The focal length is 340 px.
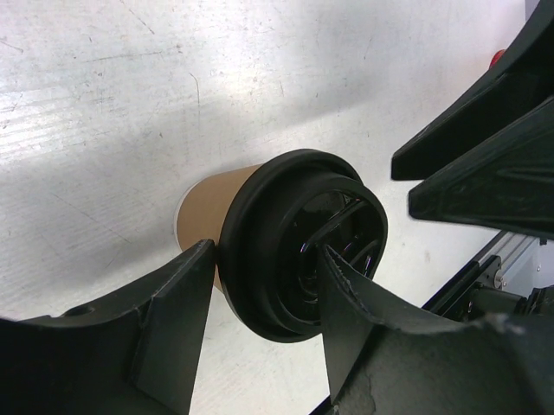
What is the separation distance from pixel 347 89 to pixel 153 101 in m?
0.169

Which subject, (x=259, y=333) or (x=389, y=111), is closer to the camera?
(x=259, y=333)

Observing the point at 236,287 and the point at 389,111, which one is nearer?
the point at 236,287

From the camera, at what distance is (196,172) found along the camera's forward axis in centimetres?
21.9

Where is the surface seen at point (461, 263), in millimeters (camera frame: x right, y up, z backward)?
(253, -71, -458)

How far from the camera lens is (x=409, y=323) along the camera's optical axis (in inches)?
2.59

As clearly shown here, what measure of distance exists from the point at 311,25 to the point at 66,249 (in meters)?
0.231

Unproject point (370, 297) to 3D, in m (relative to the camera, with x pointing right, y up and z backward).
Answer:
(0.024, -0.022, -0.086)

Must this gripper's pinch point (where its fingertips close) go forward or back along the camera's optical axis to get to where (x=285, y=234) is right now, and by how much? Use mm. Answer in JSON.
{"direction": "back", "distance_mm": 18}

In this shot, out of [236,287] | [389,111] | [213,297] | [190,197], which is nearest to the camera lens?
[236,287]

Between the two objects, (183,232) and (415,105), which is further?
(415,105)

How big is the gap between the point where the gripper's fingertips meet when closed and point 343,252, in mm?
37

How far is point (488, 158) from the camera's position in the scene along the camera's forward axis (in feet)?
0.420

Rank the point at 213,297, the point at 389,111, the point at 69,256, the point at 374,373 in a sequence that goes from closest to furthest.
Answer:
1. the point at 374,373
2. the point at 69,256
3. the point at 213,297
4. the point at 389,111

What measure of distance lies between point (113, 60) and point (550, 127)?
0.666ft

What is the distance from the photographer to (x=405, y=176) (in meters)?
0.184

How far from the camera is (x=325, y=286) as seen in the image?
0.376 feet

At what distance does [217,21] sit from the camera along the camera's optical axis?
21.7 cm

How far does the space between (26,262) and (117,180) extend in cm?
6.0

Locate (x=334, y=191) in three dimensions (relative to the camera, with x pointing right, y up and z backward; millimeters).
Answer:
(25, 8, -144)

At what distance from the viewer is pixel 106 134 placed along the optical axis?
0.607 feet

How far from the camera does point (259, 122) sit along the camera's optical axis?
243mm

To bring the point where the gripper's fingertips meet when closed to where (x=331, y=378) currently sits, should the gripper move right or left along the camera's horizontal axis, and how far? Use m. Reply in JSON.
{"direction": "right", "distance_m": 0.022}

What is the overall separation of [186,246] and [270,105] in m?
0.120

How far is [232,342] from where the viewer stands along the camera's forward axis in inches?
9.79

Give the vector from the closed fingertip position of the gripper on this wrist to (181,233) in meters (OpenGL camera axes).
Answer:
(-0.052, 0.003, -0.057)

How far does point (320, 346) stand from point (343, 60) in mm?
250
